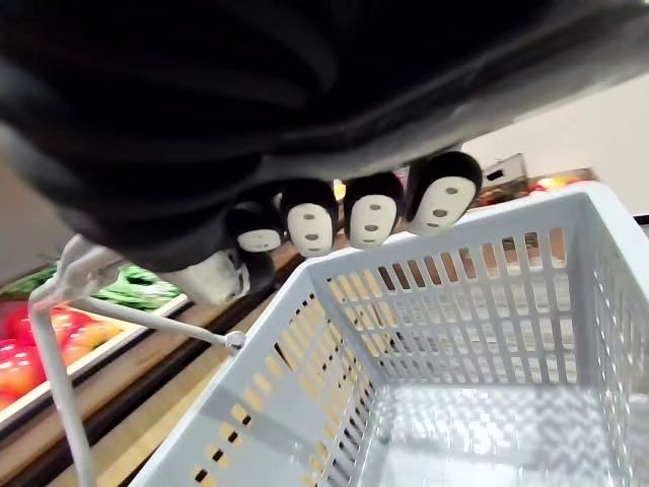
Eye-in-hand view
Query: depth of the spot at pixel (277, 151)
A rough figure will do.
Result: 6 cm
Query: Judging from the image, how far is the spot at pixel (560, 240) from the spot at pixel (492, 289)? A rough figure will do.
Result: 6 cm
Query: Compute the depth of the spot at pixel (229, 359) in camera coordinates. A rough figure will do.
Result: 22 cm
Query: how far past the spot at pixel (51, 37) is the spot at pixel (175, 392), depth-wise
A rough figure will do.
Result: 41 cm
